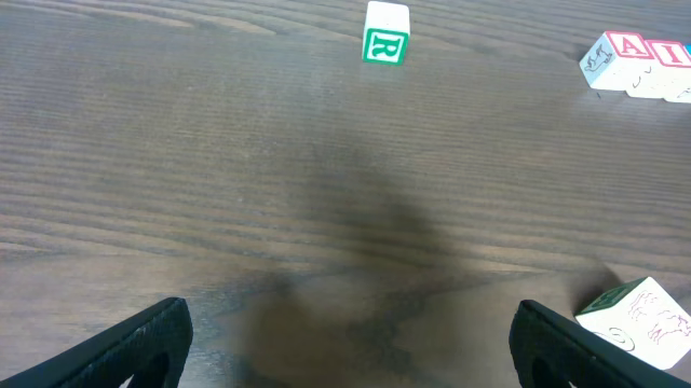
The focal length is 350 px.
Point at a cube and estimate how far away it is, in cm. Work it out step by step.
Location: (618, 58)
Opposite edges: (596, 41), (633, 79)
Size in pixels = √((633 - 596)² + (79 - 41)²) = 53 px
Real size ≈ 4.0 cm
Distance from the camera = focal length · real size / size in pixels = 350 · 4.0 / 53 = 26.4 cm
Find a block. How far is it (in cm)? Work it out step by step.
Location: (387, 21)
Opposite edges: (364, 30), (409, 35)
Size in pixels = √((409 - 364)² + (35 - 30)²) = 45 px
Real size ≈ 3.1 cm
Distance from the camera = focal length · real size / size in pixels = 350 · 3.1 / 45 = 24.1 cm
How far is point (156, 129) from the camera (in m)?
0.217
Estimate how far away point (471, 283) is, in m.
0.189
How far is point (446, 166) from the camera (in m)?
0.225
